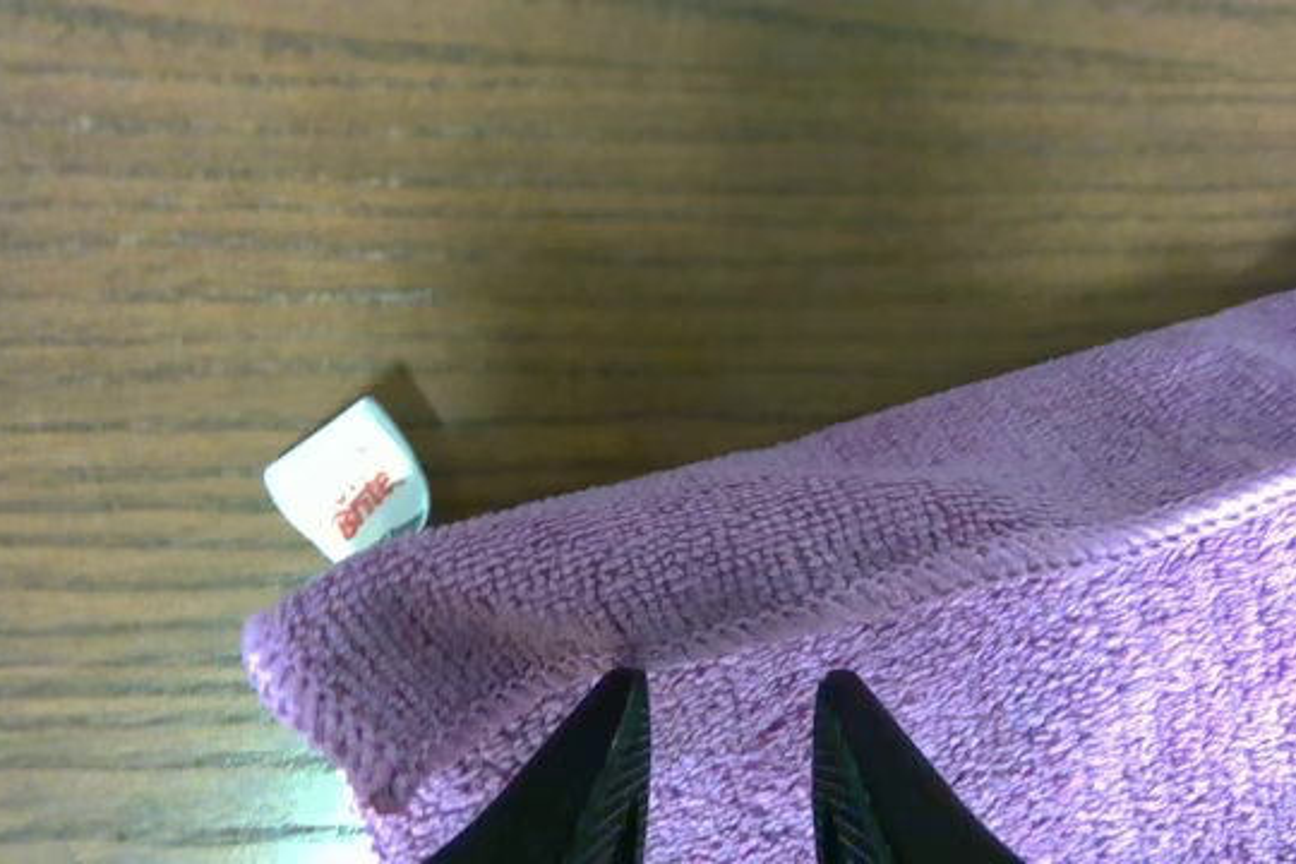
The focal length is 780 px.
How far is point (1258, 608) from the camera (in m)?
0.13
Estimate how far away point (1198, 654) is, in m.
0.13
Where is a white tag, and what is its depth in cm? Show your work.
Pixel: (344, 481)
Edge pixels: (299, 528), (410, 449)
Size in the image = √((410 − 299)² + (528 − 449)²) = 136 px
Actual size ≈ 2.0 cm
Distance from the camera = focal length × actual size / size in the image = 780 × 2.0 / 136 = 11.5 cm
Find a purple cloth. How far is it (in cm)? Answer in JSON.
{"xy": [1112, 668], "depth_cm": 12.4}
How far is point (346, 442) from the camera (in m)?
0.11
